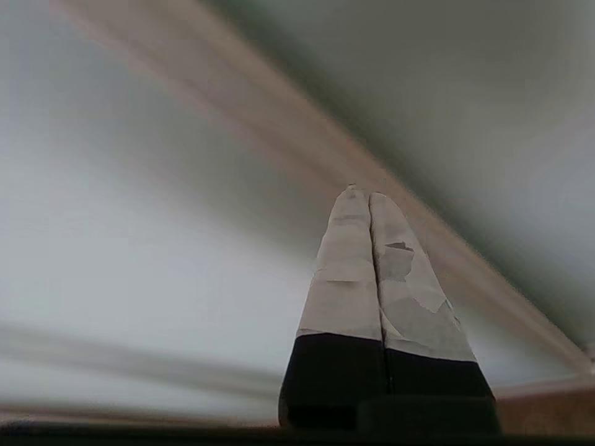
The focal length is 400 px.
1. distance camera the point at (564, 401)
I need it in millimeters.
That's 646 millimeters.
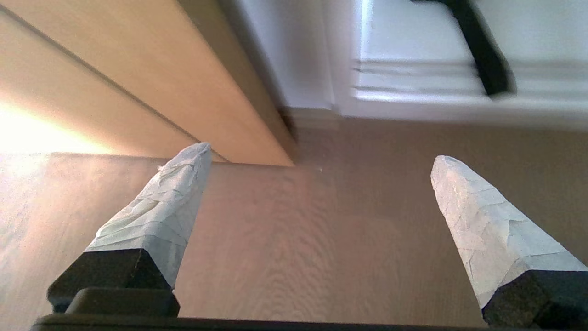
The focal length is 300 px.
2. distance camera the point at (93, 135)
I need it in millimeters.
That's 579 millimeters.
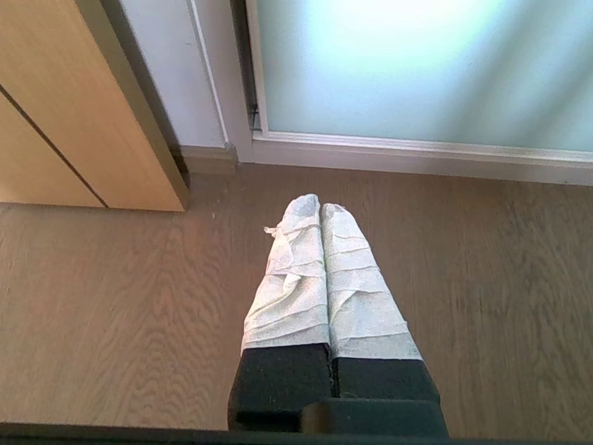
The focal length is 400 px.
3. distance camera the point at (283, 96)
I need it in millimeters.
That's 701 millimeters.
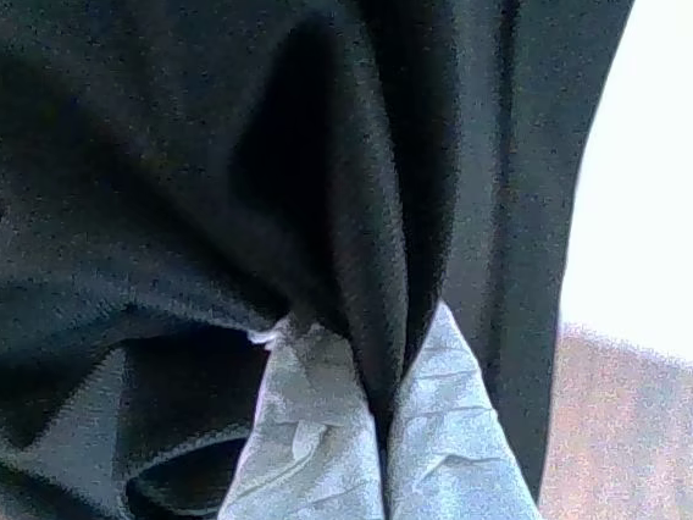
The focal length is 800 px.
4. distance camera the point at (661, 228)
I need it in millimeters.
That's 448 millimeters.
